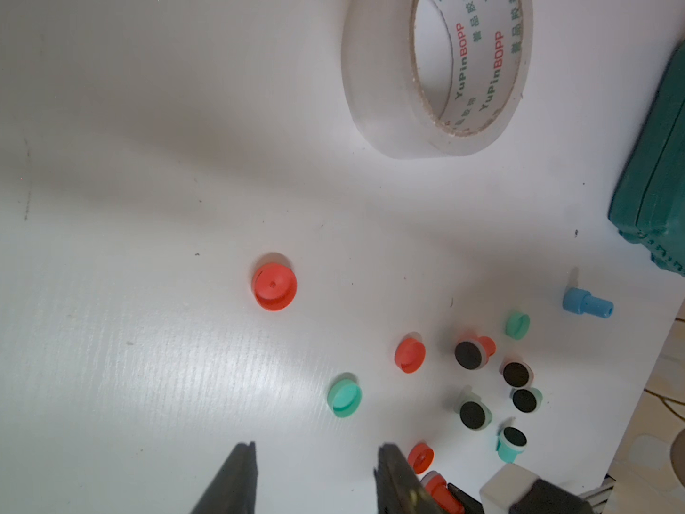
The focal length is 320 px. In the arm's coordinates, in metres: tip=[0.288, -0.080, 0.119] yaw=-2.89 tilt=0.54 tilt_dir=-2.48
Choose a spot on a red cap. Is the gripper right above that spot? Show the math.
Red cap: at (422, 458)
Spot straight below the gripper: (230, 331)
Gap right in the image: about 0.169 m
Gap up in the image: about -0.157 m
Image right, in the arm's axes = (cos(yaw), sin(yaw)) = (cos(-2.89), sin(-2.89)) = (-0.969, -0.249)
Image up, in the arm's axes = (-sin(yaw), cos(yaw)) = (0.249, -0.969)
Move = gap right * image right + gap up * image up = 0.169 * (-0.969, -0.249) + (-0.157) * (0.249, -0.969) = (-0.203, 0.110) m
Target = tip + move = (0.288, -0.080) + (-0.203, 0.110) = (0.085, 0.030) m
Distance to move = sqrt((-0.203)^2 + 0.110^2) = 0.231 m
Lined up (within 0.02 m)? 0.231 >= 0.02, so no
